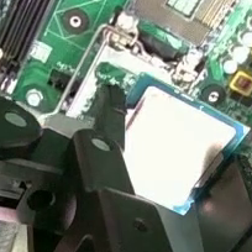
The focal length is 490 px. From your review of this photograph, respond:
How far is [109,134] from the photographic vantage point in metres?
0.124

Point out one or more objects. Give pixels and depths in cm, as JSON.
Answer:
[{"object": "cpu", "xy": [181, 141], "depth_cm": 14.9}]

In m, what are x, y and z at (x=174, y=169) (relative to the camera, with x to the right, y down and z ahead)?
(0.015, 0.014, 0.153)

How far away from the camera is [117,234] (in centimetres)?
8.0

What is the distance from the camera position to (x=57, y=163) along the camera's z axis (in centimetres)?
10.9

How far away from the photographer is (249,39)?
22.2 cm

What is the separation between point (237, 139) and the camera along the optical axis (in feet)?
0.490

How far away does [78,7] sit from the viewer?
226 millimetres

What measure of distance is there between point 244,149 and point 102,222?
18.5cm

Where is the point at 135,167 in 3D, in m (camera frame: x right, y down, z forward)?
(0.003, 0.013, 0.151)

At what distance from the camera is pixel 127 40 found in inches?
8.99

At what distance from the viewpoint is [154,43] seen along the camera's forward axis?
9.07 inches

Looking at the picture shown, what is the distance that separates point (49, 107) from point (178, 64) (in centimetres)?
6.7
